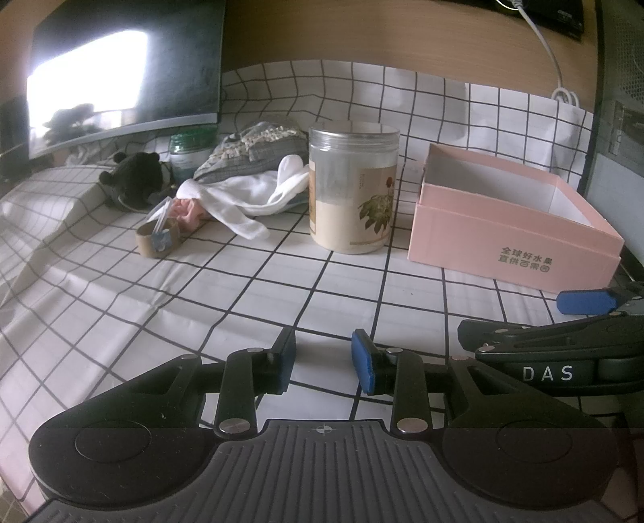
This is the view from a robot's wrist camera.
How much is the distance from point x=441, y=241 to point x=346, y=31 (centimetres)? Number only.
37.2
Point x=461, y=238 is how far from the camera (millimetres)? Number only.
215
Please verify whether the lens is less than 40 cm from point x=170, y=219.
yes
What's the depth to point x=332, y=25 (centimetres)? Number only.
35.9
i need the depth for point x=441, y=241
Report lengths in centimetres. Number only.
22.3
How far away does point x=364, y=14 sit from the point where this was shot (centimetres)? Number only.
33.5
